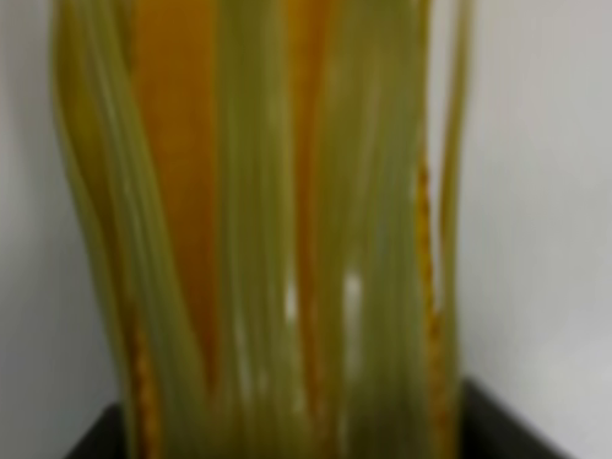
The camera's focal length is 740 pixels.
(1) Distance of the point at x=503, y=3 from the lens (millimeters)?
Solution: 129
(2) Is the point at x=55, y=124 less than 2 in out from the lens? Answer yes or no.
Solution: no
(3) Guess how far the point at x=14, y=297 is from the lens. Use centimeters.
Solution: 12.1
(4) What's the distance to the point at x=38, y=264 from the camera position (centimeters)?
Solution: 12.1
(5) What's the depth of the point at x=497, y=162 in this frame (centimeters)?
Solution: 13.0
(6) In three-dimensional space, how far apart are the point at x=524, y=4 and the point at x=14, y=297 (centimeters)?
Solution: 9.9
